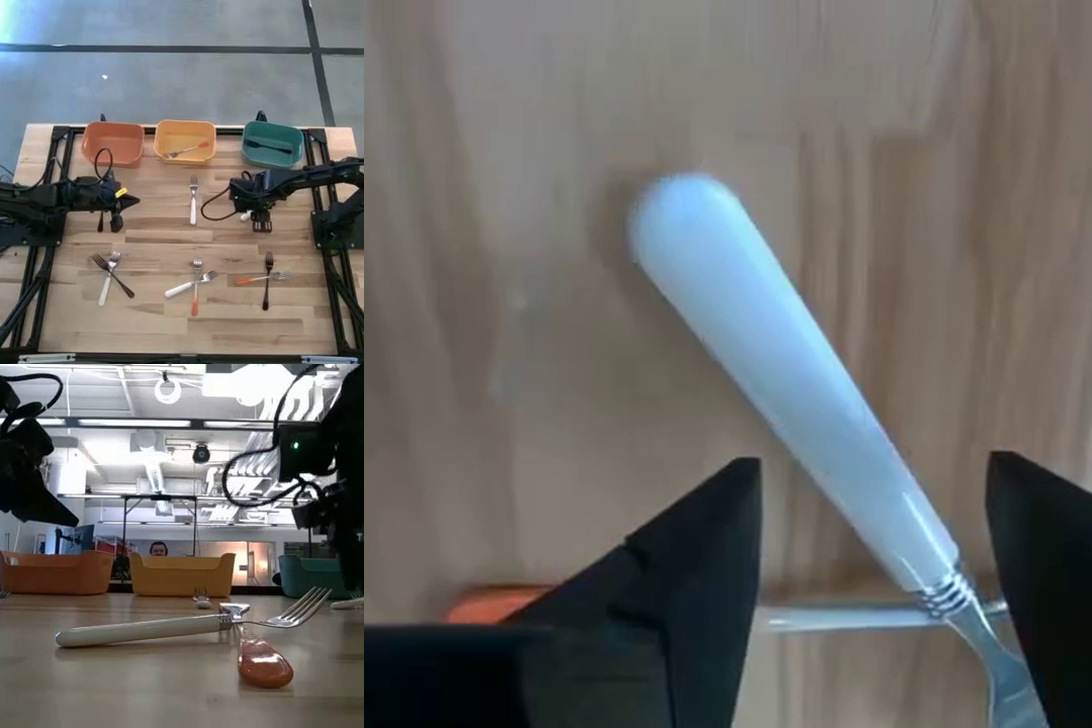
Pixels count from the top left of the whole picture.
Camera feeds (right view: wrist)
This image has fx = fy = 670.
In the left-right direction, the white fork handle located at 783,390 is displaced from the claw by 0.6in to the left.
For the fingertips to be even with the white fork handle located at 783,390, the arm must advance 0.4in.
